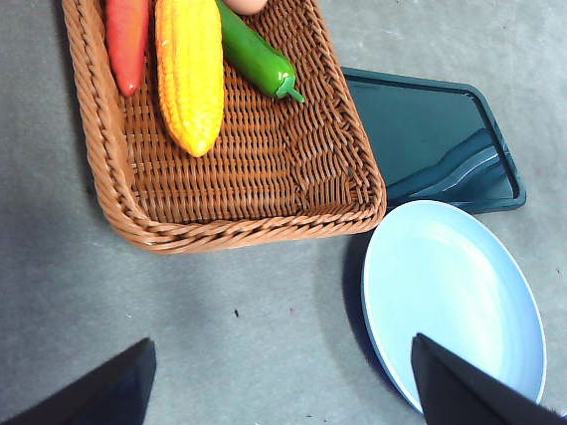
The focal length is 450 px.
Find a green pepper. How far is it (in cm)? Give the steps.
Location: (255, 56)
Edge pixels: (241, 73), (267, 43)
Size in the image = √((267 − 241)² + (73 − 43)²) = 40 px
Real size ≈ 3.1 cm
Distance = focal length × real size / size in the image = 450 × 3.1 / 40 = 34.9 cm
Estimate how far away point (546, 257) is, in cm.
51.0
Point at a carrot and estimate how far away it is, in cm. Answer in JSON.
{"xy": [126, 39], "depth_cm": 31.1}
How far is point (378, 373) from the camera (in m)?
0.349
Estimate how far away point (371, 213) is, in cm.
31.4
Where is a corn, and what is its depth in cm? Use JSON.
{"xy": [190, 70], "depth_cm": 30.1}
